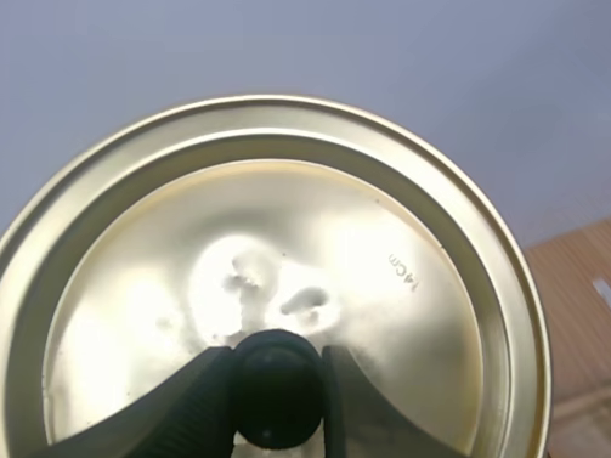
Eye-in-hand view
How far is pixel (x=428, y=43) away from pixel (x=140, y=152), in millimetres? 161 millimetres
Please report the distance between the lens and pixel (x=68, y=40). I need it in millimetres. 197 millimetres
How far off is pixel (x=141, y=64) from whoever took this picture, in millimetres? 213 millimetres
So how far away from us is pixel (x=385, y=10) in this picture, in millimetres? 223 millimetres
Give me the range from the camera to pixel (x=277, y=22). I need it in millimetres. 214 millimetres
